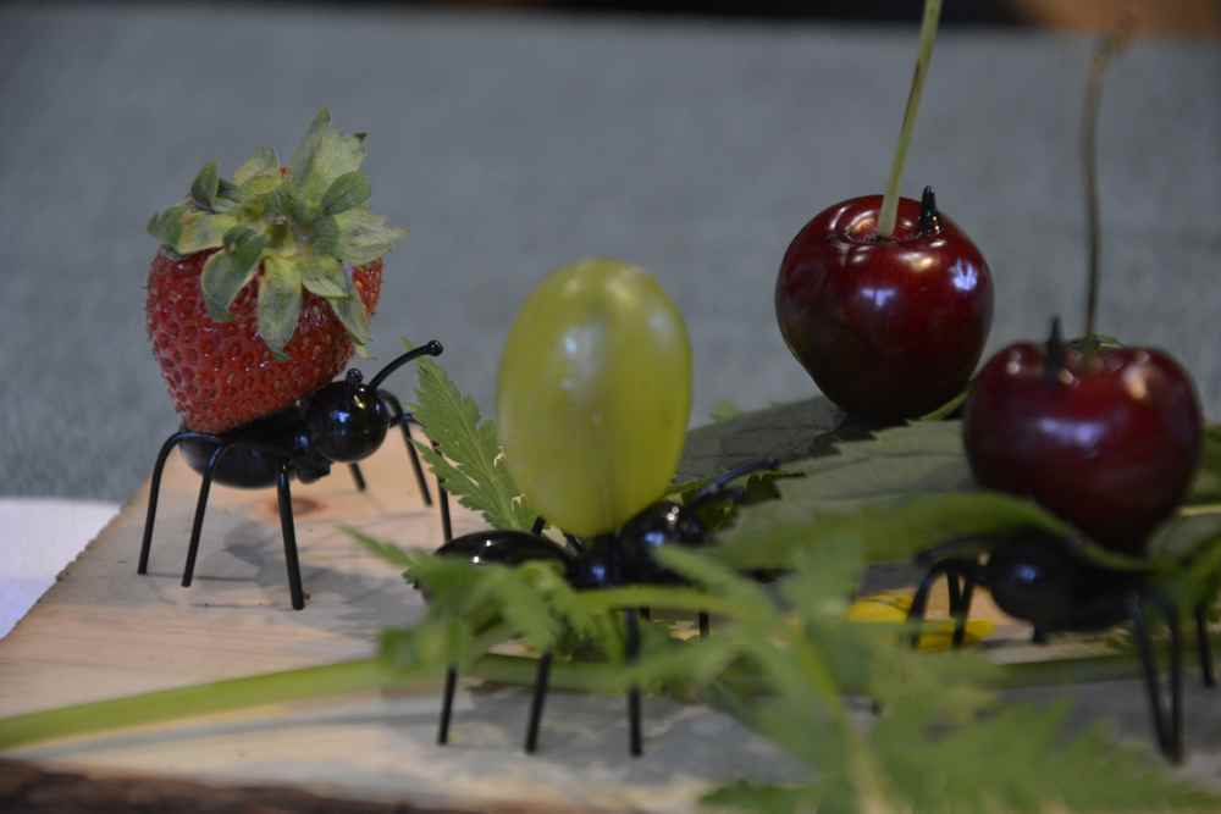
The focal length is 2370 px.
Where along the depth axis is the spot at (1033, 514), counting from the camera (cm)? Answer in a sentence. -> Measured from the camera, the spot at (1033, 514) is 21.4 centimetres away.
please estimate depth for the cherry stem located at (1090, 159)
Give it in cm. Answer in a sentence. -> Looking through the camera, the cherry stem located at (1090, 159) is about 22.9 centimetres away.
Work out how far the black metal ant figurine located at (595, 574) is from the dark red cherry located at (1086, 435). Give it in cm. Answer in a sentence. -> The actual distance between the black metal ant figurine located at (595, 574) and the dark red cherry located at (1086, 435) is close to 5.0 centimetres.
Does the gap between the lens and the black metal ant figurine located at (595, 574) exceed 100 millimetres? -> Yes.
